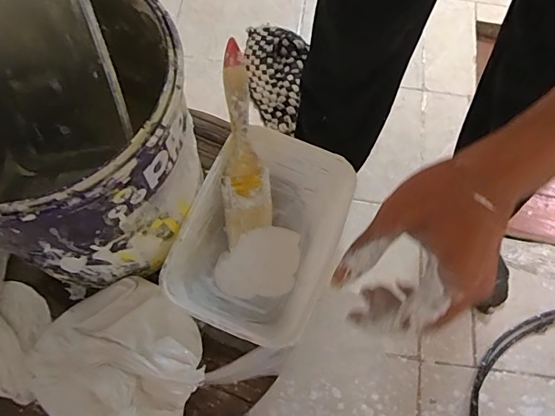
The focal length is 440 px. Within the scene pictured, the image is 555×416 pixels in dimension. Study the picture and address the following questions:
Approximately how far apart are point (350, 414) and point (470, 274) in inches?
24.10

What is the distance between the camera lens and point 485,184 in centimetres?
26.0

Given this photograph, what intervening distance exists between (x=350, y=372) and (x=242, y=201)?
529 mm

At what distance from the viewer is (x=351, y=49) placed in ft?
1.830

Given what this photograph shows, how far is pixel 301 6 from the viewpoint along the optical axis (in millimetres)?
1103

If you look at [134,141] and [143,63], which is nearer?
[134,141]

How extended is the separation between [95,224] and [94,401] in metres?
0.142

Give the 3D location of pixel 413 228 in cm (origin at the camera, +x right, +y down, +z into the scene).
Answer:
(8.1, 1.2, 26.5)

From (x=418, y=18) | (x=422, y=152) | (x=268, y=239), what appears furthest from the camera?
(x=422, y=152)

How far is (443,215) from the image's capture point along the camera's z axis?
0.260 metres

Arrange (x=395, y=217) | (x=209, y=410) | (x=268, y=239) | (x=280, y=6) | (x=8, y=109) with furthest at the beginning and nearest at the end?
1. (x=280, y=6)
2. (x=268, y=239)
3. (x=209, y=410)
4. (x=8, y=109)
5. (x=395, y=217)

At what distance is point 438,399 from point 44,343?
67.7cm

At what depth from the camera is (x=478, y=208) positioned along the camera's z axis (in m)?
0.257

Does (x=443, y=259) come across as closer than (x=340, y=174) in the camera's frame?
Yes

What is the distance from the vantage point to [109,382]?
0.327m

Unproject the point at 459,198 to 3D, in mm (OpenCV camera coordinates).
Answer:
(107, -6, 260)

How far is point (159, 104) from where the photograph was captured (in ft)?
0.813

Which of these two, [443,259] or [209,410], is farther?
[209,410]

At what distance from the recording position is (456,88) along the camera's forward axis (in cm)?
105.4

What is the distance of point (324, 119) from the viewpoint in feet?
1.987

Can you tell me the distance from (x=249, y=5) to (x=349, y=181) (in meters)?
0.866

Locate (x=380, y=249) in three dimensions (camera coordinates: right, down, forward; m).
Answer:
(0.063, 0.026, 0.272)

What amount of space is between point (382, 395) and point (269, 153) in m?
0.565
